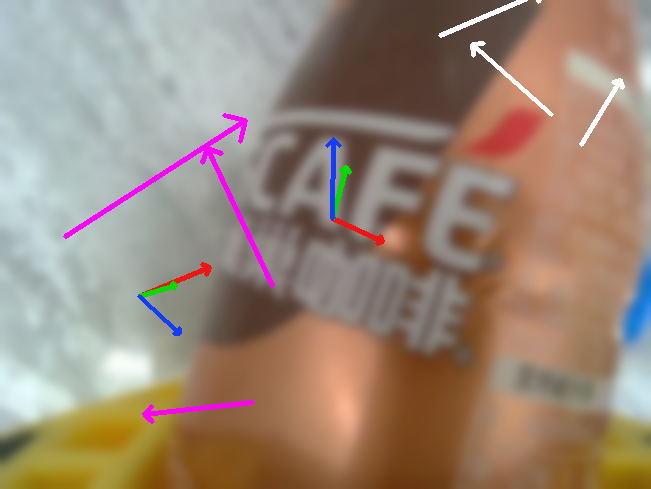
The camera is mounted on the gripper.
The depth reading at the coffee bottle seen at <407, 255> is 5.1 cm.
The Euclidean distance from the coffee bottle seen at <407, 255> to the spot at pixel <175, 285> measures 7.2 cm.
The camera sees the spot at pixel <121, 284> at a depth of 10.0 cm.
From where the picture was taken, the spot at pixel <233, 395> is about 5.6 cm away.
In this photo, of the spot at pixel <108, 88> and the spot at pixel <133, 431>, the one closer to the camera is the spot at pixel <133, 431>.
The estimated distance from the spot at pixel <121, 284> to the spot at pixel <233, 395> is 6.0 cm.
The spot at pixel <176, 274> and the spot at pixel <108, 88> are 4.7 cm apart.
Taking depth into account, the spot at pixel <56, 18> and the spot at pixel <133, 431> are 9.2 cm apart.
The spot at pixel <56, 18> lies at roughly 9.1 cm from the camera.
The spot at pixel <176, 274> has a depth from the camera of 10.2 cm.
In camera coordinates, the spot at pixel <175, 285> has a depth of 10.2 cm.
